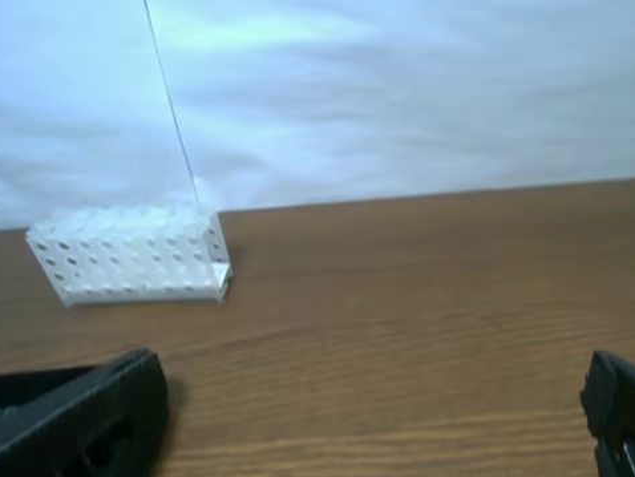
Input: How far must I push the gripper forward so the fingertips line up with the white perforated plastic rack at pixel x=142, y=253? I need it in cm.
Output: 28.2 cm.
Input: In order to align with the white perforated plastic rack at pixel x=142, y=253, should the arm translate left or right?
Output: Left, that's it.
